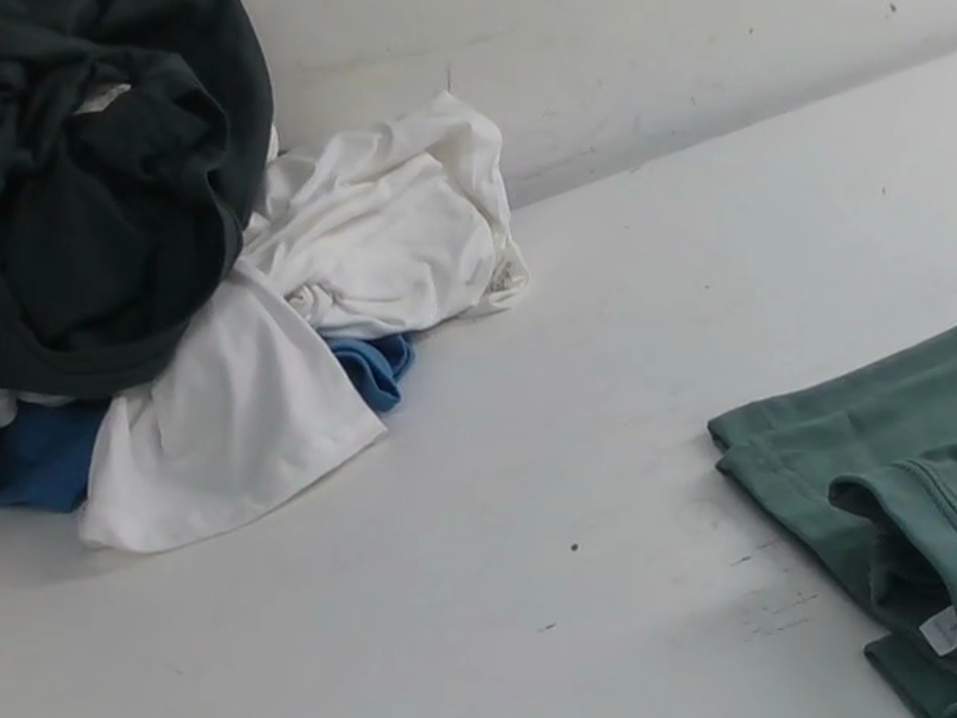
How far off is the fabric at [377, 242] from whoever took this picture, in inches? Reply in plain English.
From where the picture was taken, the fabric at [377, 242] is about 28.2 in away.
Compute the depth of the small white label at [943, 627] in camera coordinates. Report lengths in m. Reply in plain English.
The small white label at [943, 627] has a depth from the camera of 0.463 m.
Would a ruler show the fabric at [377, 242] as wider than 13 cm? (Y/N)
N
